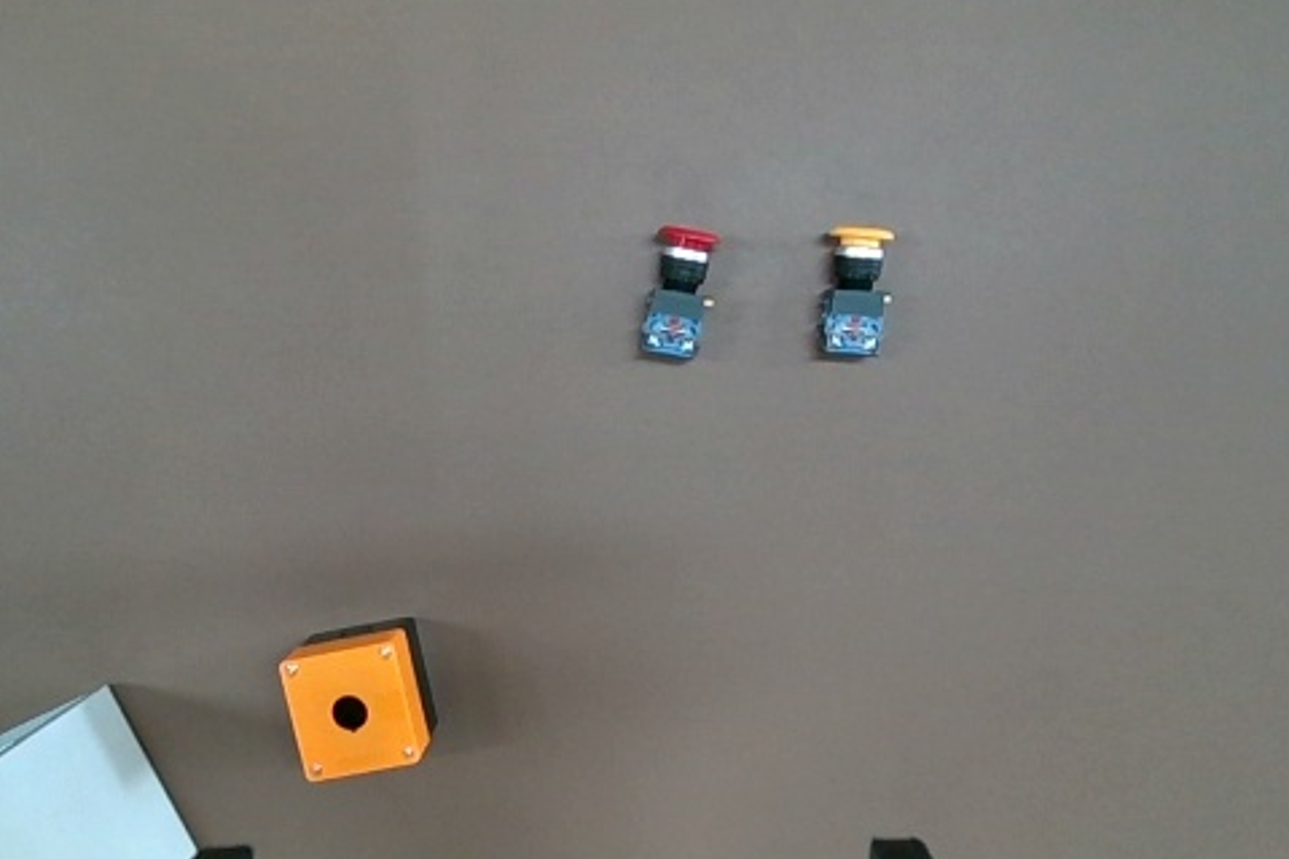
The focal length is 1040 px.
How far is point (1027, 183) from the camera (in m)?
0.646
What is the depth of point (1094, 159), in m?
0.644
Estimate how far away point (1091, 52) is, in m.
0.635
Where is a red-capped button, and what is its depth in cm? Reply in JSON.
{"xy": [688, 237], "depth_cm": 62.7}
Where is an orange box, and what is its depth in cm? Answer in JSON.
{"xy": [353, 680], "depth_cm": 62.5}
